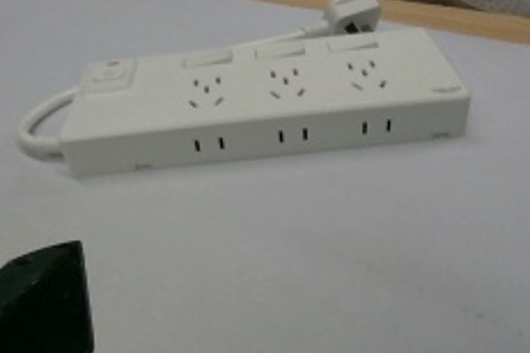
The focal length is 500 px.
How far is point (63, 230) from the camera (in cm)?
23.7
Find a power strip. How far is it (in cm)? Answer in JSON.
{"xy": [363, 90], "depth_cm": 26.3}
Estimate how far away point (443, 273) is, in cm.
20.2
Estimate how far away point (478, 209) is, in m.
0.228
